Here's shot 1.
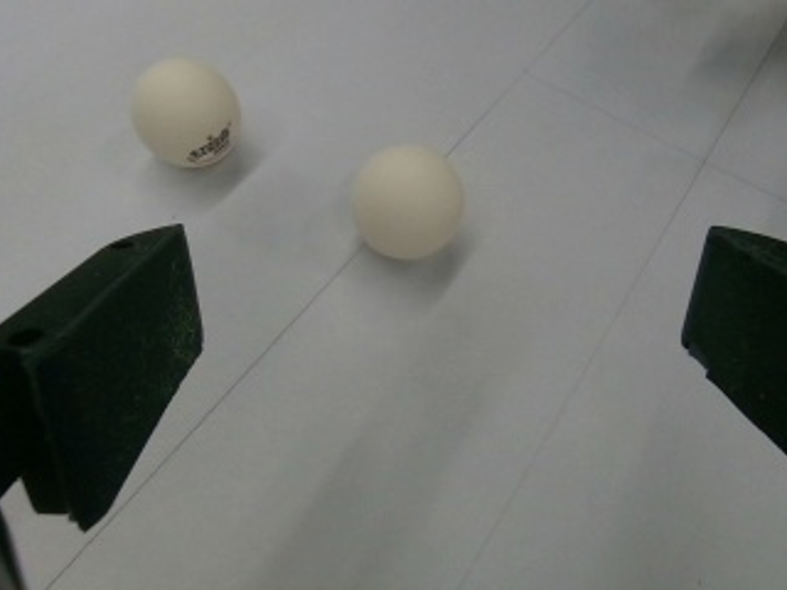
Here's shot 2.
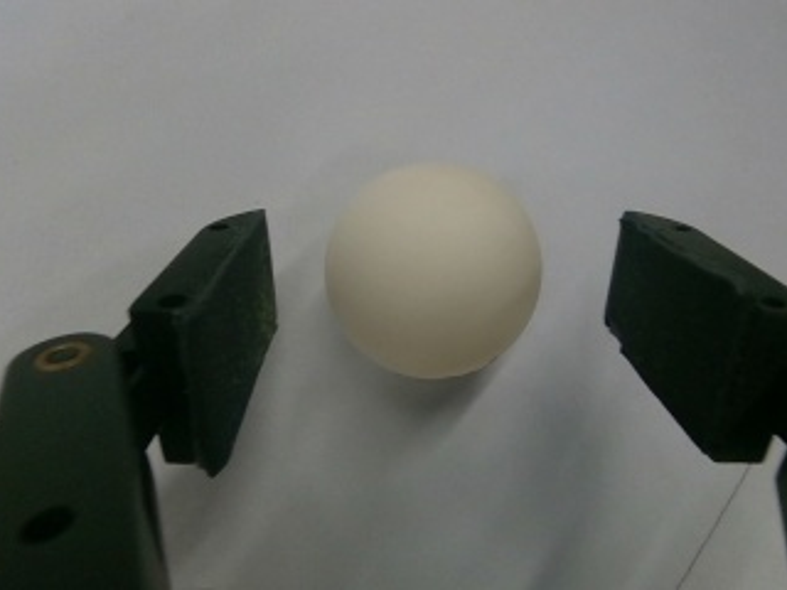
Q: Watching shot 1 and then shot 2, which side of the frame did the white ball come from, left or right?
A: Left
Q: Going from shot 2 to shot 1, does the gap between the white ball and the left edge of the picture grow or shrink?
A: Shrink
